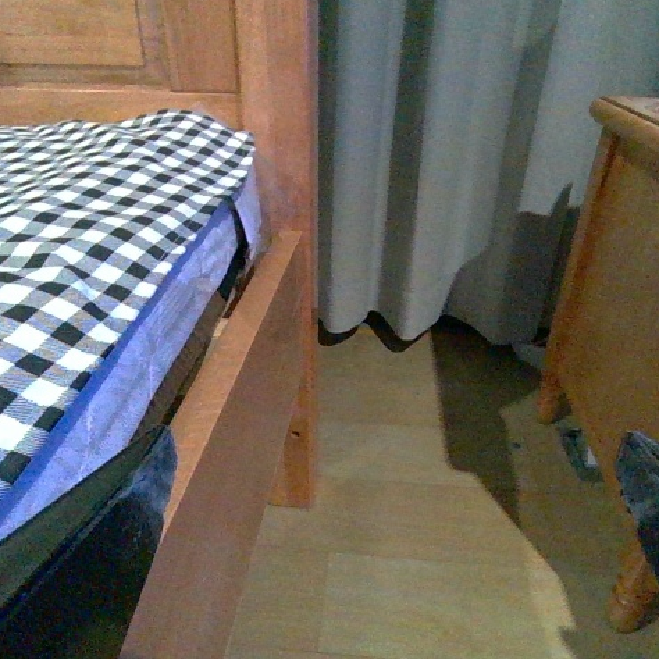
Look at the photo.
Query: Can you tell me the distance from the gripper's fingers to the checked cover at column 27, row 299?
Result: about 187 millimetres
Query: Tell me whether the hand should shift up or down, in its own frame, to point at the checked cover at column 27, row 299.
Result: down
